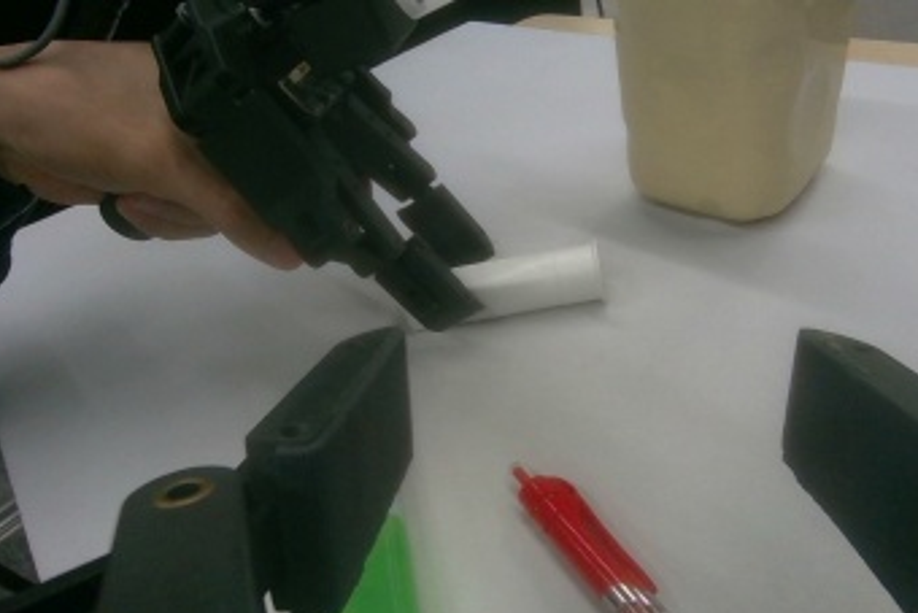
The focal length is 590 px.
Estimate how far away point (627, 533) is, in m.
0.178
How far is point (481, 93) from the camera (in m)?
0.464
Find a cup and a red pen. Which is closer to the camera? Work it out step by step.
Cup: pixel (730, 63), depth ≈ 22.7 cm
Red pen: pixel (619, 581), depth ≈ 15.9 cm
Compare the depths: 15.9 < 22.7
Answer: red pen
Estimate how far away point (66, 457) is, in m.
0.246
